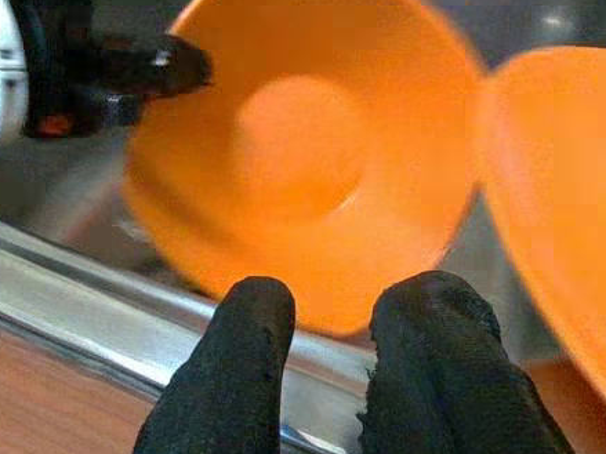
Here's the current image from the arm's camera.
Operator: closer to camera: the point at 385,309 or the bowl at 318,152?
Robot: the point at 385,309
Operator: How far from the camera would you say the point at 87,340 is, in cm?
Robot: ~14.7 centimetres
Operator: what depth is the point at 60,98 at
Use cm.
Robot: ~21.6 centimetres
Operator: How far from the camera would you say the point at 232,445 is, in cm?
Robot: ~5.9 centimetres
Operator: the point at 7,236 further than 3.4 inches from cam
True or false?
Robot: true
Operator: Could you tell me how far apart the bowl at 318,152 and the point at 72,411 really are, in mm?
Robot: ~217 millimetres
